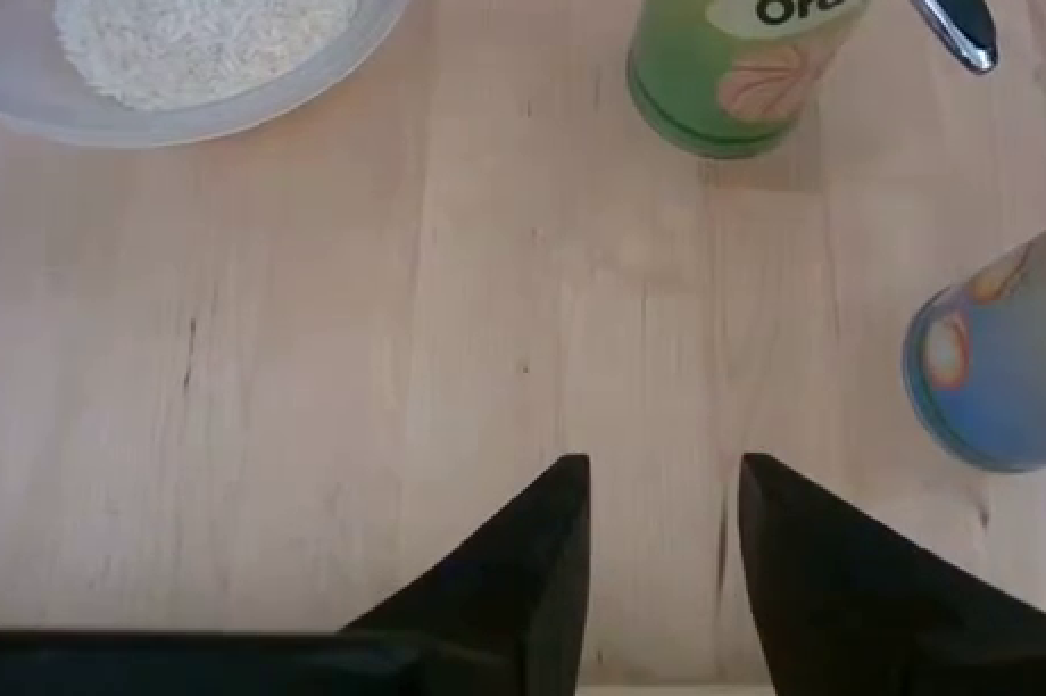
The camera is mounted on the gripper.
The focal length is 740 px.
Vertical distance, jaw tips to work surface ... 11.8 centimetres
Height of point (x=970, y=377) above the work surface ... 3.3 centimetres
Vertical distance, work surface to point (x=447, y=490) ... 0.0 centimetres
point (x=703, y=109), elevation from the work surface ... 2.2 centimetres
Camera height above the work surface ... 22.7 centimetres
